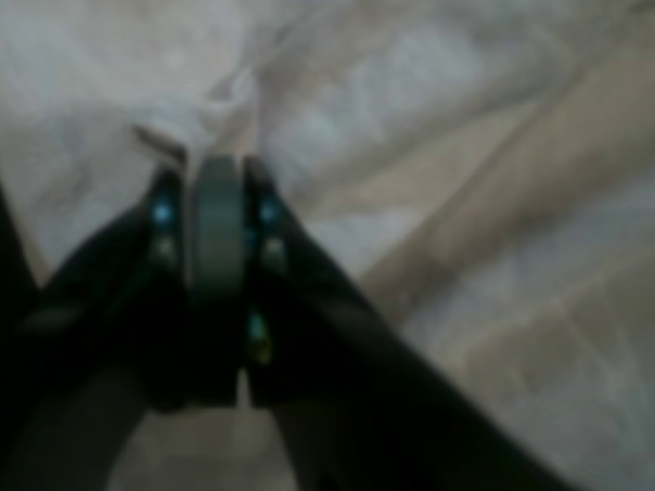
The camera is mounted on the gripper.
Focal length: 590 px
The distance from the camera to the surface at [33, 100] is 0.136 meters.
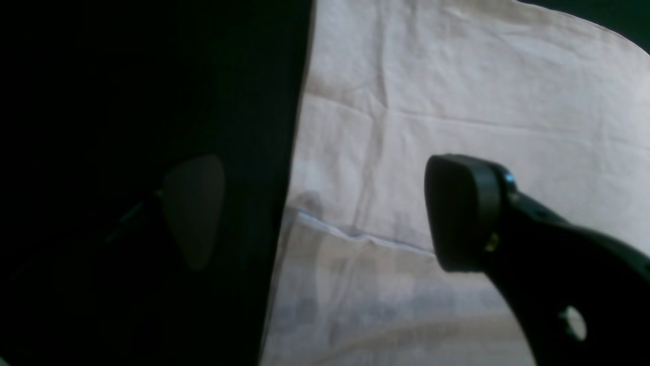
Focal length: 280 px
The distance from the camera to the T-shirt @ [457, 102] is 0.231 meters.
